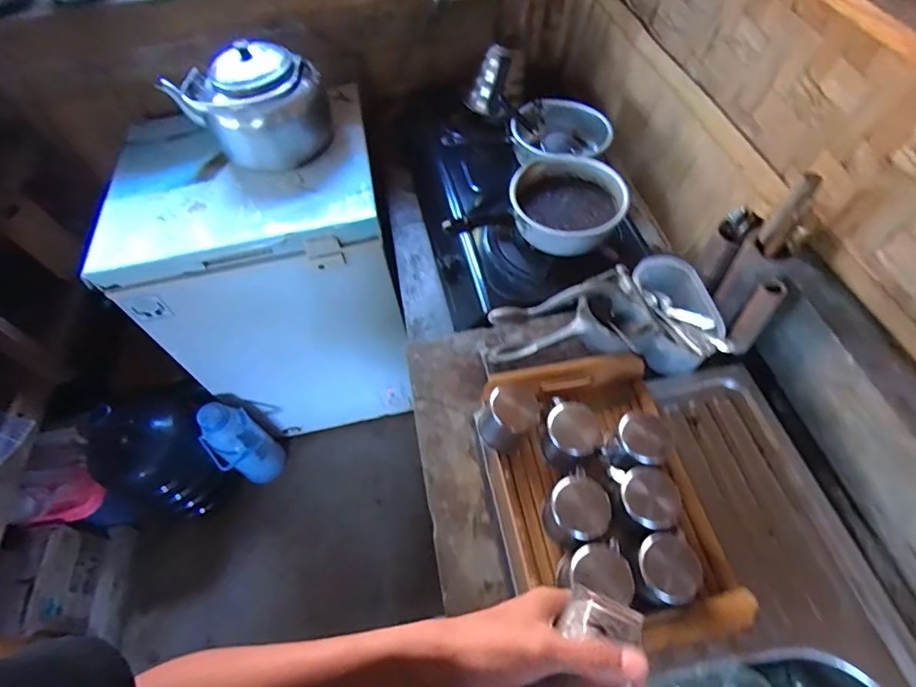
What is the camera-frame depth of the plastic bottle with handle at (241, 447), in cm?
141.0
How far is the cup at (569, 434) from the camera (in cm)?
61.0
